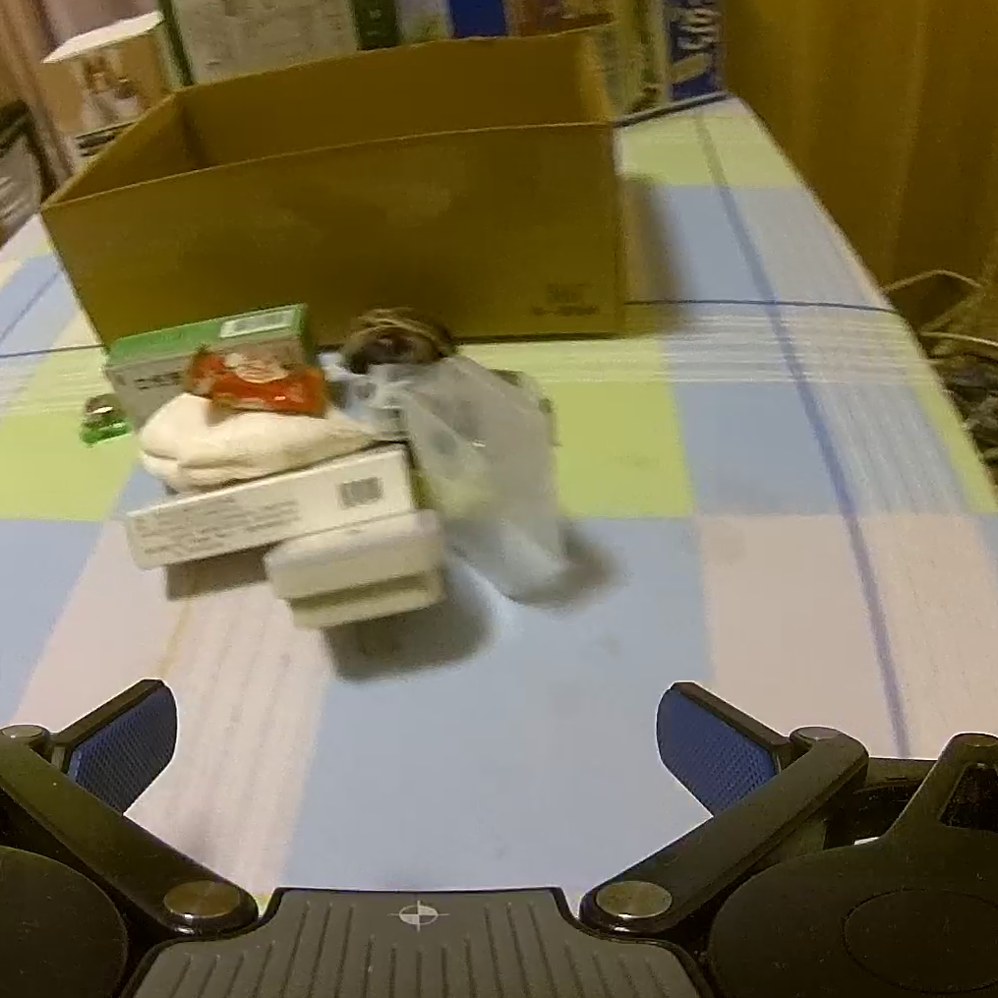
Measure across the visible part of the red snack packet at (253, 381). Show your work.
Real size: about 6.8 cm
Edges: (185, 375), (326, 388)
Apparent size = sqrt((326 - 185)^2 + (388 - 375)^2) = 142 px
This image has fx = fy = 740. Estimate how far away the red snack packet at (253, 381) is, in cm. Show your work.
Depth = focal length * real size / apparent size = 740 * 6.8 / 142 = 35.4 cm
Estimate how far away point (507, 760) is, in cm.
25.0
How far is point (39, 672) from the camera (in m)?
0.306
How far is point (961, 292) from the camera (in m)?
0.806
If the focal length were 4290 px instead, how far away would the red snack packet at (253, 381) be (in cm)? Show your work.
Depth = focal length * real size / apparent size = 4290 * 6.8 / 142 = 205.4 cm
